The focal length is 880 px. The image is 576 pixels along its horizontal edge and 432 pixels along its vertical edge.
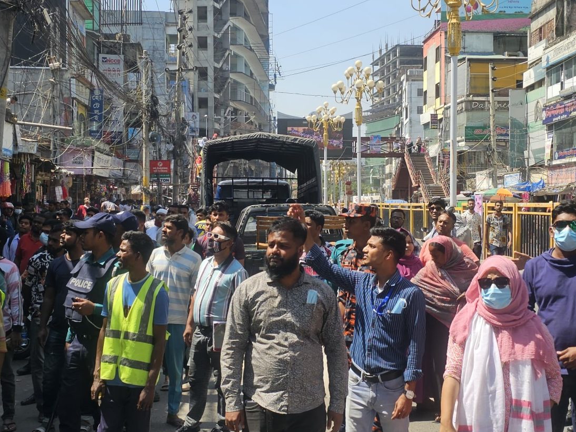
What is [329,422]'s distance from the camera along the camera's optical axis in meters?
4.84

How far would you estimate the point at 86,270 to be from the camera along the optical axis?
640 centimetres

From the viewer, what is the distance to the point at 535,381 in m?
4.20

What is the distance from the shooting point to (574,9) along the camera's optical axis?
51880 mm

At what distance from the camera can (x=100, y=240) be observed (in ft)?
21.0

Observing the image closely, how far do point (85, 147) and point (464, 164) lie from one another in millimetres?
44101

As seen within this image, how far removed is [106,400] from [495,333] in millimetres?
2649

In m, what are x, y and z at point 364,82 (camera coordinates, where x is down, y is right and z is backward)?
(-6.32, 3.66, -41.88)

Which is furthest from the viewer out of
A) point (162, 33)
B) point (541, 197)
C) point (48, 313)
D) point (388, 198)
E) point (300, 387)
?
point (162, 33)

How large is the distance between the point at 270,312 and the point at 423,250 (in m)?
2.35

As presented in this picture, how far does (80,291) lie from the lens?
639 centimetres

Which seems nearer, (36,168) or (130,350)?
(130,350)

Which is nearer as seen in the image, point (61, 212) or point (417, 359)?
point (417, 359)

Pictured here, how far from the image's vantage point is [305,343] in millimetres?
4517

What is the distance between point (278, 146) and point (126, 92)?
16659 mm

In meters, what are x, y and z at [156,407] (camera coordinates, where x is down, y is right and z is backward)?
(1.85, -1.27, -8.59)

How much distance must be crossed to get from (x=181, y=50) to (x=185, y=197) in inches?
347

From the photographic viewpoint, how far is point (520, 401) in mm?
4182

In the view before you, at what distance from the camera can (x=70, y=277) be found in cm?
676

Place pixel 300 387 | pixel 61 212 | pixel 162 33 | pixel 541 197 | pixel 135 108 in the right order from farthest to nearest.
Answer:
pixel 162 33
pixel 135 108
pixel 541 197
pixel 61 212
pixel 300 387

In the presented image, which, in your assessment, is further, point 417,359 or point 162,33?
point 162,33

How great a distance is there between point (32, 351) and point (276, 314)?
5.31 meters

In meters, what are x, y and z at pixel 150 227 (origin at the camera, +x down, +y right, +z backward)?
(0.16, -1.91, -12.45)
